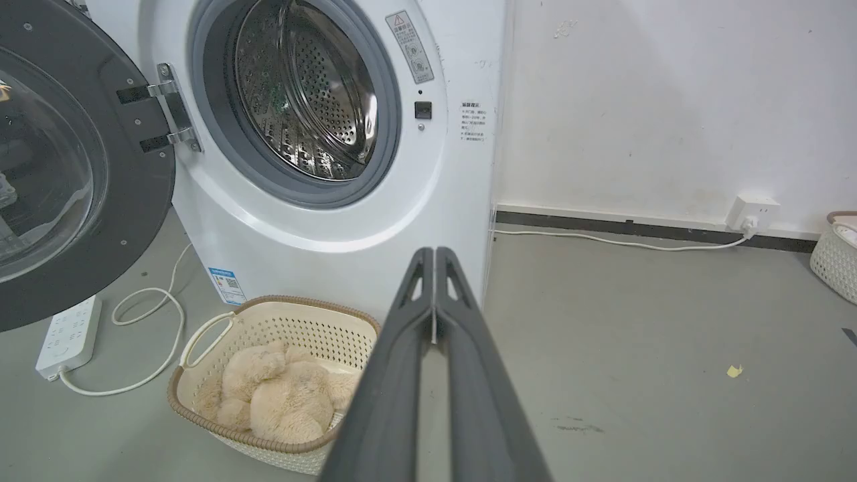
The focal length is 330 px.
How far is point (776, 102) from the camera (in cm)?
73.2
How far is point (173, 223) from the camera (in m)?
1.191
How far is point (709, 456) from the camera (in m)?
0.504
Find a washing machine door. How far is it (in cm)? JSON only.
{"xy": [61, 173], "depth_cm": 42.8}
